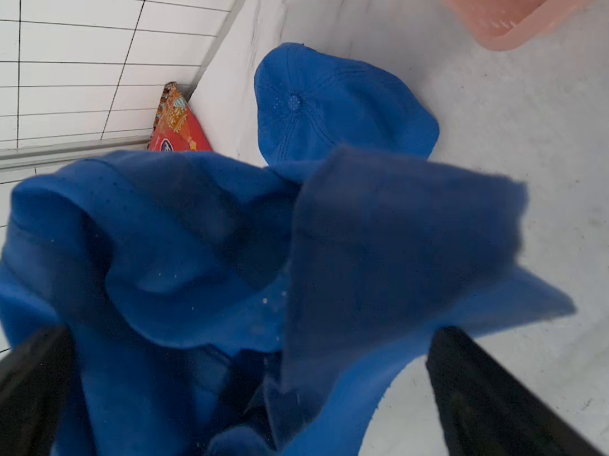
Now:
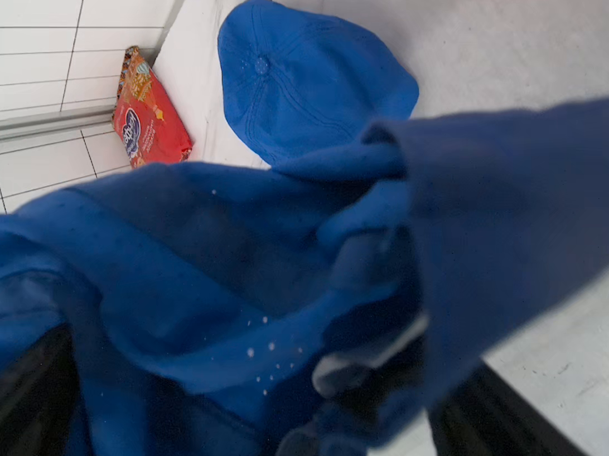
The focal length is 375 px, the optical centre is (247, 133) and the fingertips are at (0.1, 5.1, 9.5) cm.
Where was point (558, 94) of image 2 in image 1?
[569, 136]
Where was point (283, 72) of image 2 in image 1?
[313, 109]
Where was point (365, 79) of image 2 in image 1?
[389, 118]
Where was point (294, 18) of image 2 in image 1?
[324, 62]
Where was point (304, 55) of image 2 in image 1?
[334, 95]
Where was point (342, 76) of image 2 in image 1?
[368, 115]
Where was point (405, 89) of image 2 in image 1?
[425, 128]
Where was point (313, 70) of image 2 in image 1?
[341, 109]
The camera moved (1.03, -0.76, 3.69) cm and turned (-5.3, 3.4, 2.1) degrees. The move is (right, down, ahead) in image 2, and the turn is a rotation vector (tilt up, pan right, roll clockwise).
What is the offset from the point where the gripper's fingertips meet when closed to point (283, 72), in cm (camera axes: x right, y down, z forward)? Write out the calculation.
In image 1: (313, 109)
Lens distortion: small
Corrected for the turn = (313, 109) rotated by (5.3, -3.4, -2.1) degrees = (289, 72)
Disparity in x = 289 − 283 = 6 px, too small to triangulate
Depth by eye ≈ 33.3 cm
Right of the camera ≈ 3.1 cm
Down from the camera ≈ -5.1 cm
Offset = (right, down, depth) − fingertips = (3.1, -5.1, 33.3) − (0.1, 5.1, 9.5) = (3.0, -10.2, 23.8) cm
Between the fingers? no
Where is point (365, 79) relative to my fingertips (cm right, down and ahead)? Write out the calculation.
In image 1: (389, 118)
Lens distortion: small
Corrected for the turn = (389, 118) rotated by (5.3, -3.4, -2.1) degrees = (364, 79)
Disparity in x = 364 − 365 = -1 px, too small to triangulate
Depth by eye ≈ 30.5 cm
Right of the camera ≈ 9.5 cm
Down from the camera ≈ -4.2 cm
Offset = (right, down, depth) − fingertips = (9.5, -4.2, 30.5) − (0.1, 5.1, 9.5) = (9.4, -9.3, 21.0) cm
Between the fingers? no
